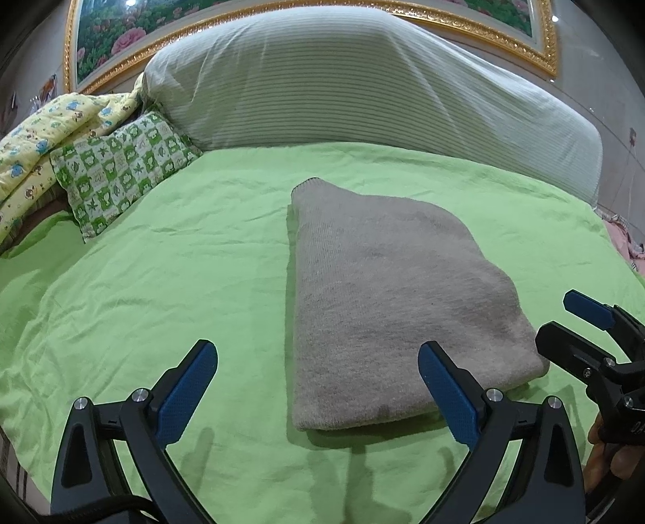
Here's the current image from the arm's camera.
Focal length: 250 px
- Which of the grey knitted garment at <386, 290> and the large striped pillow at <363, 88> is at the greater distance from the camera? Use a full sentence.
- In this photo, of the grey knitted garment at <386, 290> and the large striped pillow at <363, 88>, the more distant one is the large striped pillow.
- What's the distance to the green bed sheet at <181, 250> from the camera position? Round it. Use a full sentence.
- The green bed sheet at <181, 250> lies at roughly 33cm from the camera.
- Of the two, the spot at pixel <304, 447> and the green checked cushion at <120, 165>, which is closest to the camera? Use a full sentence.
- In this photo, of the spot at pixel <304, 447> and the green checked cushion at <120, 165>, the one closer to the camera is the spot at pixel <304, 447>.
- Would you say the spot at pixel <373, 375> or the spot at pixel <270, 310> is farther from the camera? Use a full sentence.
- Between the spot at pixel <373, 375> and the spot at pixel <270, 310>, the one lying at greater depth is the spot at pixel <270, 310>.
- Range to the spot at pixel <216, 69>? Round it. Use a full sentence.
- In this image, the depth of the spot at pixel <216, 69> is roughly 44cm.
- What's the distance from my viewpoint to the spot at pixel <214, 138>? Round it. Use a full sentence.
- Relative to the camera, the spot at pixel <214, 138> sits at a depth of 56cm.
